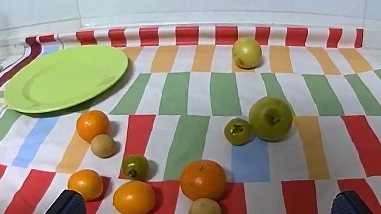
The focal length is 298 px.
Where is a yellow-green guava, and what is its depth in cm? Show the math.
Location: (246, 53)
Opposite edges: (245, 37), (248, 69)
Span in pixels = √((248 − 245)² + (69 − 37)²) = 32 px
Physical span ≈ 5.3 cm
Depth = focal length × physical span ÷ span in pixels = 298 × 5.3 ÷ 32 = 49.4 cm
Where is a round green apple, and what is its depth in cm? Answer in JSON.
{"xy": [271, 118], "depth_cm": 31.9}
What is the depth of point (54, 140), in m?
0.34
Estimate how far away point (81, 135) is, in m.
0.32
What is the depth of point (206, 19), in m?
0.56
